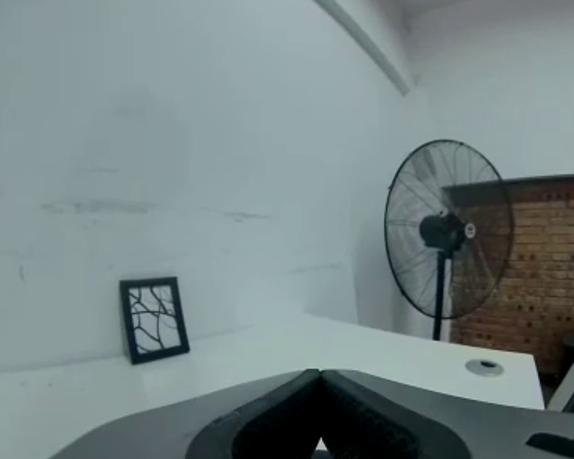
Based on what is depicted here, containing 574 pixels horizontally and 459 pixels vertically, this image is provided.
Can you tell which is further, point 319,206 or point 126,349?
point 319,206

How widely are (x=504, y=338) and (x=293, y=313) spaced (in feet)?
5.056

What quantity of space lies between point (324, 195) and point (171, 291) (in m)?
0.566

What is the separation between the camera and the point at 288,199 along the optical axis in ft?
2.297

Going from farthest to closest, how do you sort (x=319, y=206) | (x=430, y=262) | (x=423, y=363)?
(x=430, y=262), (x=319, y=206), (x=423, y=363)

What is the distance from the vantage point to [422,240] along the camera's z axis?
965mm

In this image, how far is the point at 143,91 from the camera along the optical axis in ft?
1.479

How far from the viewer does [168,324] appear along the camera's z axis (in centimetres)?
42.1

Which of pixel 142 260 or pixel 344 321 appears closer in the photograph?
pixel 142 260

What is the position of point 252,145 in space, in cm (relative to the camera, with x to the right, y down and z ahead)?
(-9.5, -22.9, 63.3)

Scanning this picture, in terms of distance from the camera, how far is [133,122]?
43.8cm

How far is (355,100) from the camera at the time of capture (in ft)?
3.333

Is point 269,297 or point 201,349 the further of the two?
point 269,297

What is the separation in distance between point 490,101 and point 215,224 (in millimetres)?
1761

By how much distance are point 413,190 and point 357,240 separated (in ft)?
0.981

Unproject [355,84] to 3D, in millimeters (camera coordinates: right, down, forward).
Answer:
(315, -712, 1033)

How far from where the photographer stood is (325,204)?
2.660 feet

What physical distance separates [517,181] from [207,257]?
5.529ft

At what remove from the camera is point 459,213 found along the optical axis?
87.4 cm

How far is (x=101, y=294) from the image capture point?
37.3 centimetres

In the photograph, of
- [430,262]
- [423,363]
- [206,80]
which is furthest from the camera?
[430,262]

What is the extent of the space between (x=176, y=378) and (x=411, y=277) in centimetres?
83.9

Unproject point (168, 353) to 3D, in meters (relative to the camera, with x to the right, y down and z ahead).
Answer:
(-0.230, 0.230, 0.391)
